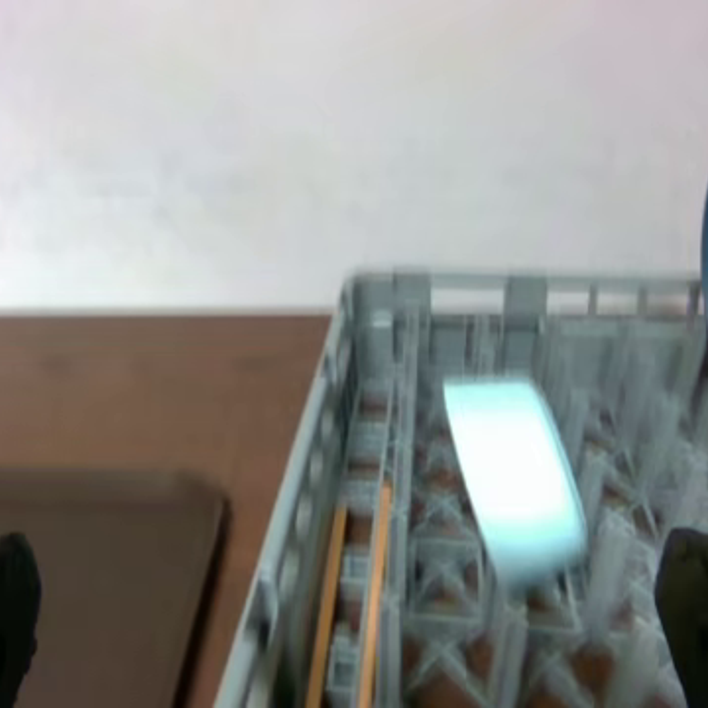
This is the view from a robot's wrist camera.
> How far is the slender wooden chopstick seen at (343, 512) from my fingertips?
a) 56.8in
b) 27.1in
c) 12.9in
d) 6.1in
c) 12.9in
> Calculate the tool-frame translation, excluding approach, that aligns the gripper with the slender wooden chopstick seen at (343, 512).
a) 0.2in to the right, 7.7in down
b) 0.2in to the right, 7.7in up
a) 0.2in to the right, 7.7in down
